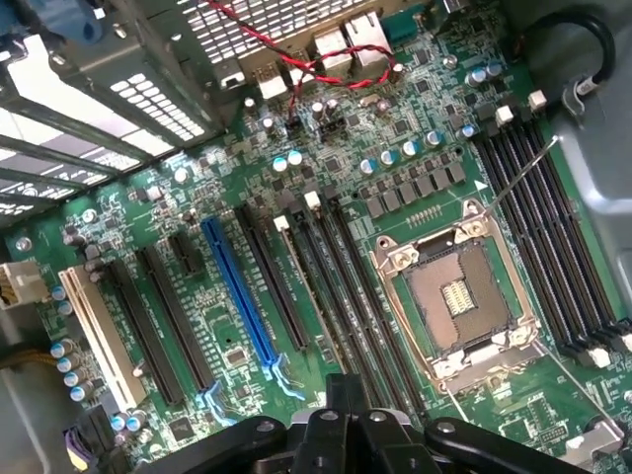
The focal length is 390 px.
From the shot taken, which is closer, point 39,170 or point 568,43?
point 39,170

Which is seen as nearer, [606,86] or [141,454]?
[606,86]

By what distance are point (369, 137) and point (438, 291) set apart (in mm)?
100

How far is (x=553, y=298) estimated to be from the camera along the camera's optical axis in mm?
233

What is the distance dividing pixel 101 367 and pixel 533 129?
0.281 m

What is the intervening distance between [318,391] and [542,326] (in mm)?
142

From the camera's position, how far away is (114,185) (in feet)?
0.744

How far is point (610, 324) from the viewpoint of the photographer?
23.0 cm

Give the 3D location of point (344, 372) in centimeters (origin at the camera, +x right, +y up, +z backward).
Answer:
(1.7, -7.7, -22.8)

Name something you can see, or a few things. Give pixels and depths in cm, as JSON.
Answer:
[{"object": "CPU socket", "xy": [459, 297], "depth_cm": 23.2}, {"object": "ram", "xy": [312, 293], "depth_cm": 22.9}]

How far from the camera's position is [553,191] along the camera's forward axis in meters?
0.227

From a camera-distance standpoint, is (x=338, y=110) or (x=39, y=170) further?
(x=338, y=110)

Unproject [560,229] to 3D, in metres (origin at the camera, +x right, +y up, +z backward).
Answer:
(0.145, 0.007, -0.228)

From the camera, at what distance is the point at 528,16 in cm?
21.2

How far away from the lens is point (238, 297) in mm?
220

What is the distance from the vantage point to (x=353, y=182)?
22.9 cm

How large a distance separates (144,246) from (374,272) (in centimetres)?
13.3

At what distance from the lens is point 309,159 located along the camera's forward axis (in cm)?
22.8
